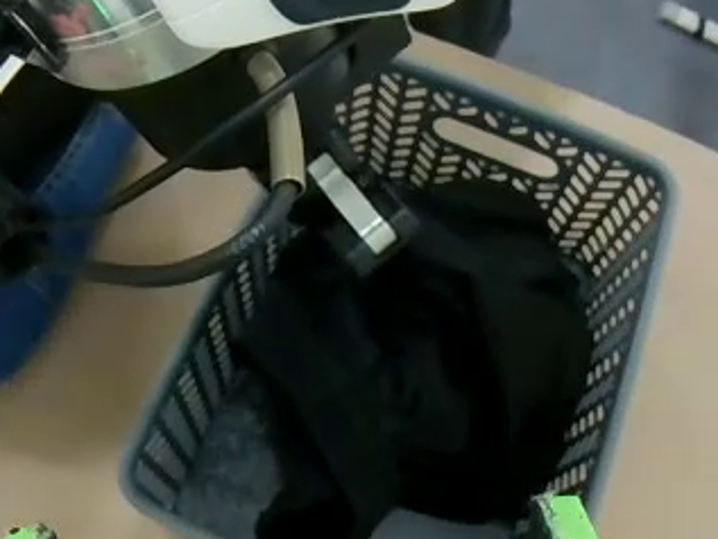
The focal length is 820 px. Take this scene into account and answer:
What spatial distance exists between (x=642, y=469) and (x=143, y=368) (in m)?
0.34

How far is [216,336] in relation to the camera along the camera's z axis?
442 millimetres

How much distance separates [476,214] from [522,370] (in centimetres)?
12.0

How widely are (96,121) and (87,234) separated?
0.08 meters

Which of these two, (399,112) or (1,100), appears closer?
(1,100)

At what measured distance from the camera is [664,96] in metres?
1.83

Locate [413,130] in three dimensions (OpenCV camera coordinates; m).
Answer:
(0.036, -0.092, 0.535)

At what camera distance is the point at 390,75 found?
50.3 cm

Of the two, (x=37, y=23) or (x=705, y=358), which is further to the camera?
(x=705, y=358)

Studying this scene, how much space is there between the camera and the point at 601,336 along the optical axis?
485mm

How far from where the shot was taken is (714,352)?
566mm

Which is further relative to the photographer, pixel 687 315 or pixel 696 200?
pixel 696 200

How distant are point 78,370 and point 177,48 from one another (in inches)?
14.62

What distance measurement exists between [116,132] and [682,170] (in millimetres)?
437

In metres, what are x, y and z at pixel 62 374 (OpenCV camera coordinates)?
(-0.193, 0.067, 0.510)

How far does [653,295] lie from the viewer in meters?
0.43

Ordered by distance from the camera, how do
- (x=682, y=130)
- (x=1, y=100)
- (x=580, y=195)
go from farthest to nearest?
1. (x=682, y=130)
2. (x=580, y=195)
3. (x=1, y=100)

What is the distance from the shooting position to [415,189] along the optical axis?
22.10 inches

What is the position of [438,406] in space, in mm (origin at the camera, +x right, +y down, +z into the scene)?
(42, 72, 432)

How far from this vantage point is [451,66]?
65.5cm

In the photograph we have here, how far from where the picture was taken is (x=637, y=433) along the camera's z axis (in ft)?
1.75

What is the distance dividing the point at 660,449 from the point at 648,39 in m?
1.63

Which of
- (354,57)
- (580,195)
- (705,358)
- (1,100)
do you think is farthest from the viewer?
(705,358)
